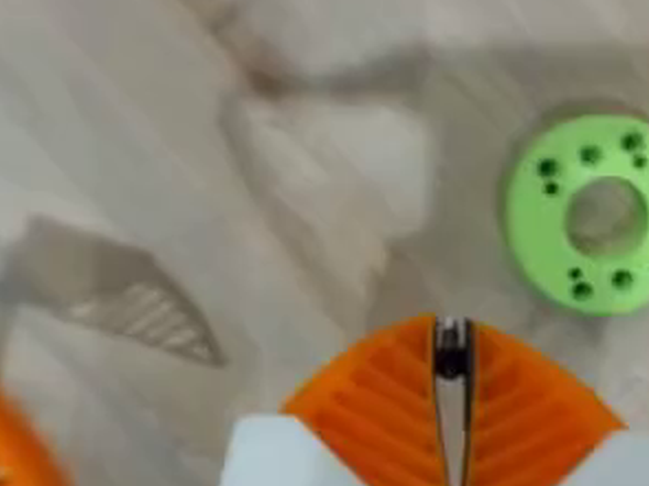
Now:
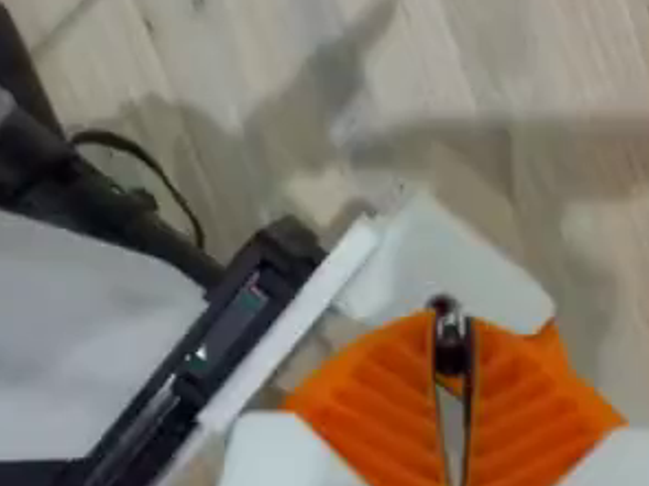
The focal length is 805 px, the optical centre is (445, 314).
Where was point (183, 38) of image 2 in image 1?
out of view
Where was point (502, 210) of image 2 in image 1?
[99, 229]
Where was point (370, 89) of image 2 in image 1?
out of view
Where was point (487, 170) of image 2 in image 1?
[63, 194]
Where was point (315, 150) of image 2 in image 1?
out of view
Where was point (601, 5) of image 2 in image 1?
out of view
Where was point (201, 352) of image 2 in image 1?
out of view
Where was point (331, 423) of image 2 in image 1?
on the gripper
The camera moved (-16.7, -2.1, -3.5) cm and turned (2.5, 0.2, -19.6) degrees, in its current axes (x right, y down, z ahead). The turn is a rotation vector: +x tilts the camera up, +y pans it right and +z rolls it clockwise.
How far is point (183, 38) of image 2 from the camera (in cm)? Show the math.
In image 1: out of view, so can't triangulate
Estimated depth ≈ 38.6 cm
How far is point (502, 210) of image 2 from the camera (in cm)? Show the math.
In image 1: (99, 229)
Lens distortion: small
Corrected for the turn = (99, 229) rotated by (-2.5, -0.2, 19.6) degrees = (140, 153)
Disparity in x = 140 - 502 = -362 px
Pixels from centre = 140 - 445 = -305 px
Depth = (focal length × move right - pixels from centre × move ahead) / disparity = (805 × (-16.7) - (-305) × (-3.5)) / (-362) = (-13443.5 - 1067.5) / (-362) = -14511 / (-362) = 40.1 cm
